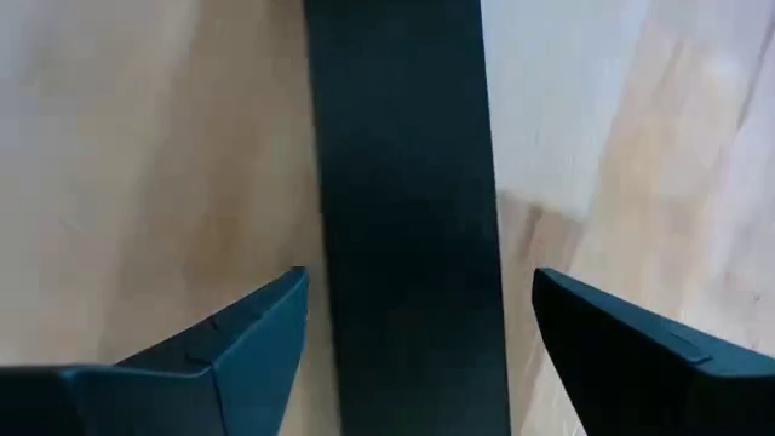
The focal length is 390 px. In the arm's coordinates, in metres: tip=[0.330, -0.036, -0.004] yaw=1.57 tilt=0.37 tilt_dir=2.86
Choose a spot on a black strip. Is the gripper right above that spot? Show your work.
Black strip: pixel (396, 53)
Going straight down, the gripper lands at: (419, 280)
Offset right in the image ≈ -0.007 m
Offset up in the image ≈ 0.067 m
Image right, in the arm's axes = (cos(yaw), sin(yaw)) = (cos(1.57), sin(1.57)) = (0.001, 1.000)
Image up, in the arm's axes = (-sin(yaw), cos(yaw)) = (-1.000, 0.001)
Move = offset right × image right + offset up × image up = -0.007 × (0.001, 1.000) + 0.067 × (-1.000, 0.001) = (-0.067, -0.007) m
Target = tip + move = (0.330, -0.036) + (-0.067, -0.007) = (0.263, -0.043) m
Length of the move = √((-0.067)² + (-0.007)²) = 0.067 m
Lined up (within 0.02 m)? 0.067 ≥ 0.02, so no
